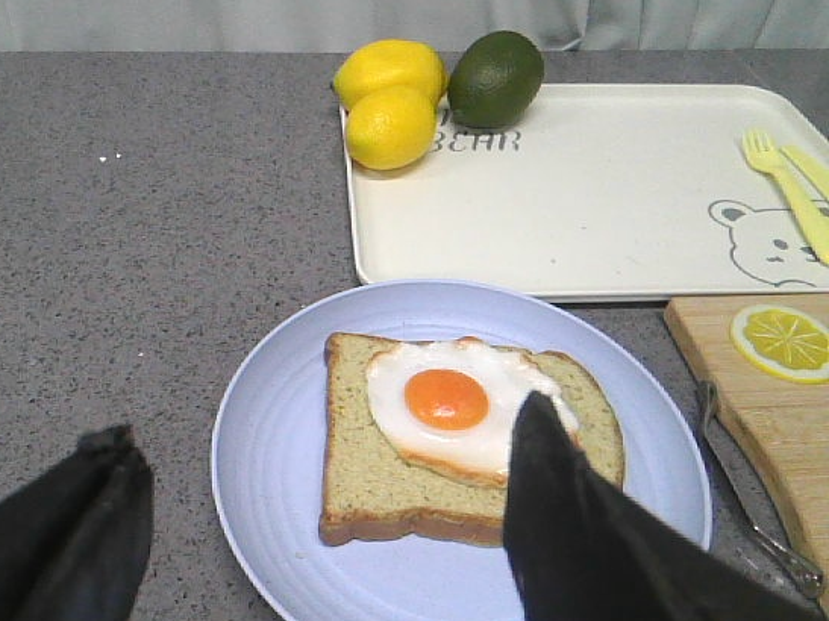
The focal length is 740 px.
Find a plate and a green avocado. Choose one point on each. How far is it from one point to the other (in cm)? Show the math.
Plate: at (622, 193), depth: about 54.4 cm
Green avocado: at (497, 78), depth: about 56.3 cm
Difference in the image plane: about 12.5 cm
Depth difference = 56.3 - 54.4 = 1.9 cm
Distance = sqrt(difference in the image plane^2 + depth difference^2) = sqrt(12.5^2 + 1.9^2) = 12.6 cm
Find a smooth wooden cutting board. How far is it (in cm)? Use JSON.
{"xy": [776, 418], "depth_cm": 37.8}
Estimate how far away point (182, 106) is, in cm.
62.1
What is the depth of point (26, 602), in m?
0.074
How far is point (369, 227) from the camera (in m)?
0.506
